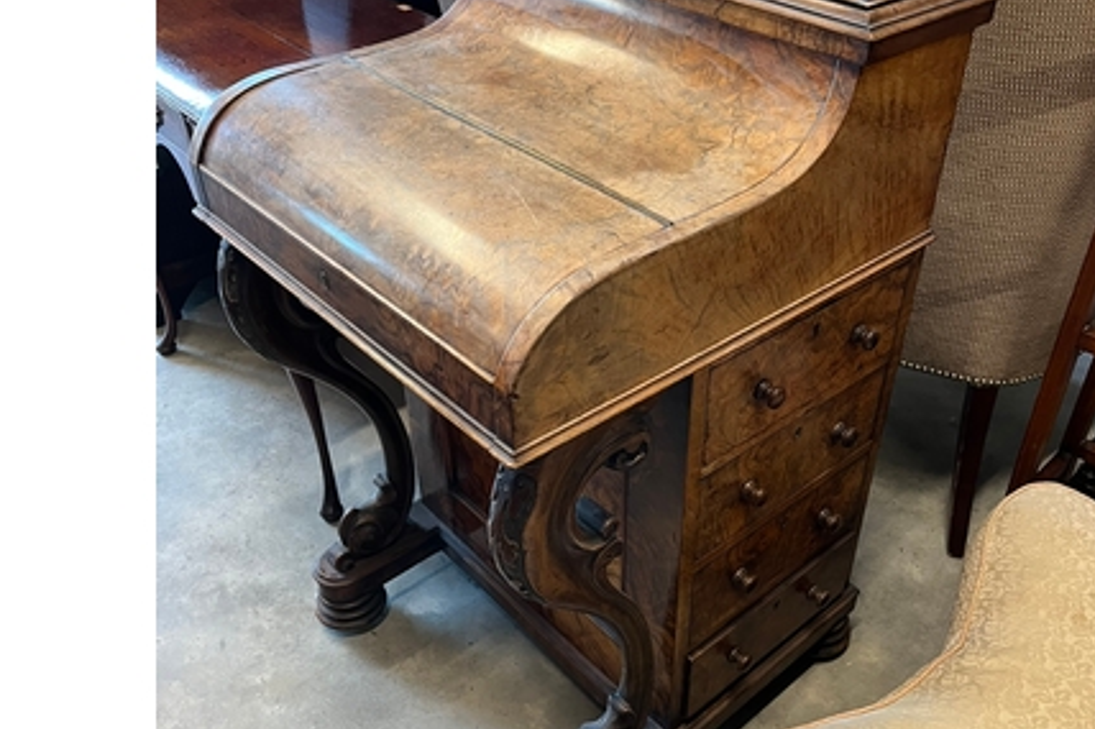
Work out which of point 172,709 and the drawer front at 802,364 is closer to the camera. the drawer front at 802,364
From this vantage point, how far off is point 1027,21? roughly 1.76 m
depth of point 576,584 roughly 1.57 m
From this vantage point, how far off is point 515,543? roughly 1.48 m
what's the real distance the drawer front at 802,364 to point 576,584 roughly 0.35 m
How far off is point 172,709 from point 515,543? roughly 0.84 m
